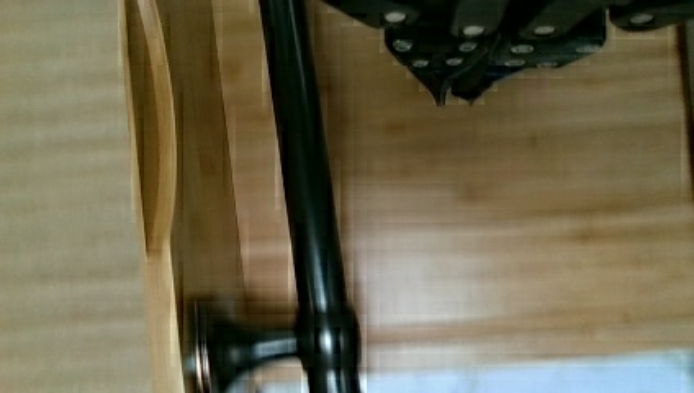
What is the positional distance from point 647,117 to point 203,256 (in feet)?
0.795

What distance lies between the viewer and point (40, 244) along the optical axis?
0.289m

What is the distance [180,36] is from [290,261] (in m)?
0.128

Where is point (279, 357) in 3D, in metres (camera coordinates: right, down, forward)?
(-0.032, 0.070, 0.214)

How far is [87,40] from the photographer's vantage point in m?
0.305

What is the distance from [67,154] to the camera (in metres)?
0.296

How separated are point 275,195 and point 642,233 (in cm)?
19.9

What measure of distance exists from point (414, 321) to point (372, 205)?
0.066 m

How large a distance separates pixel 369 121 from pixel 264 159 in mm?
64

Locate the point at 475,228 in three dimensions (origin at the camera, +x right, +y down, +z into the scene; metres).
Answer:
(0.065, 0.020, 0.274)

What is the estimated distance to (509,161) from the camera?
0.909 feet

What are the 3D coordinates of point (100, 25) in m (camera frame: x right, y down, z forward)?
(-0.153, -0.100, 0.306)

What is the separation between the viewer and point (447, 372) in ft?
0.894

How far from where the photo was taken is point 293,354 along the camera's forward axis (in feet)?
0.707

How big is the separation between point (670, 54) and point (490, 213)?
13.4cm

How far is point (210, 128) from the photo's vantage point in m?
0.265

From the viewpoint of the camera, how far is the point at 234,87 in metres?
0.299

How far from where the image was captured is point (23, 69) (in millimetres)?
305
